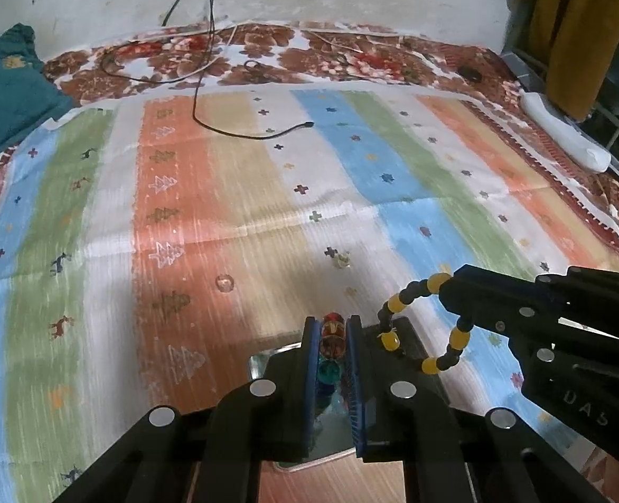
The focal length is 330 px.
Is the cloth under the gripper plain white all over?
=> No, it has colored stripes and small printed figures.
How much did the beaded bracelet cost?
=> I can't tell the bracelet's price from a photo.
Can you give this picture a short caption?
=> Robot gripper over a colorful striped cloth
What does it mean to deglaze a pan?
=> Loosening browned bits with liquid
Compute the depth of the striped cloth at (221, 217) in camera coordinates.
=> 0.402 metres.
